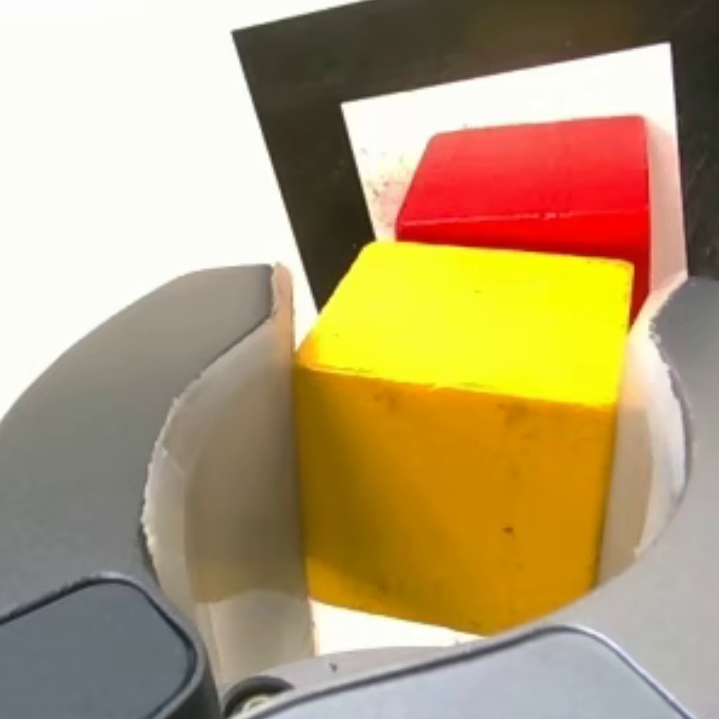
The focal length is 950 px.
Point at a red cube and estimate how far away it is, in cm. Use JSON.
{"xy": [560, 187], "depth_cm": 15.3}
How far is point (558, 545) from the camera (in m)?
0.114
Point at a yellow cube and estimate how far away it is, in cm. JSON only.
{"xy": [458, 374], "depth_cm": 11.2}
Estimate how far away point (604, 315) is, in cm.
12.1
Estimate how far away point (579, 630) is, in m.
0.063
